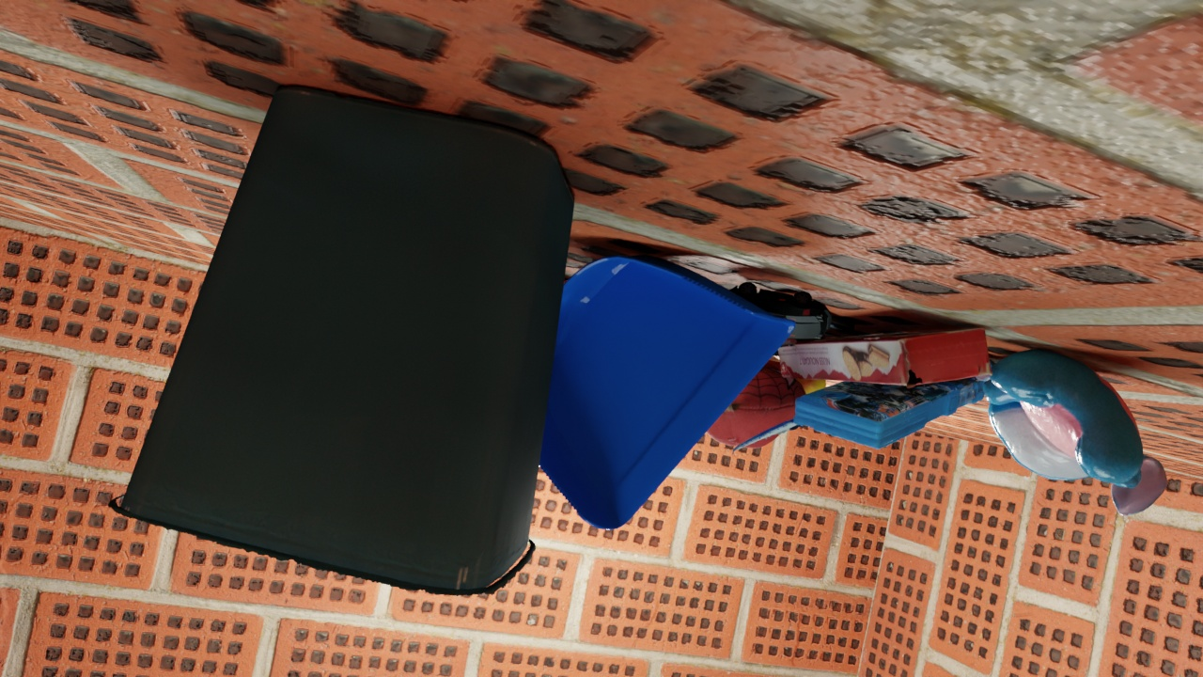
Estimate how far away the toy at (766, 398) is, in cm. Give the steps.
Endpoints: (788, 369), (723, 445)
Physical span: about 12.3 cm
Apparent span = sqrt((788 - 723)^2 + (445 - 369)^2) = 100 px
Focal length: about 860 px
Distance = focal length * physical span / apparent span = 860 * 12.3 / 100 = 105.8 cm
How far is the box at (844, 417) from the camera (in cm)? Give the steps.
Endpoints: (734, 447), (983, 381)
Physical span: about 26.7 cm
Apparent span = sqrt((983 - 734)^2 + (447 - 381)^2) = 258 px
Distance = focal length * physical span / apparent span = 860 * 26.7 / 258 = 89.0 cm
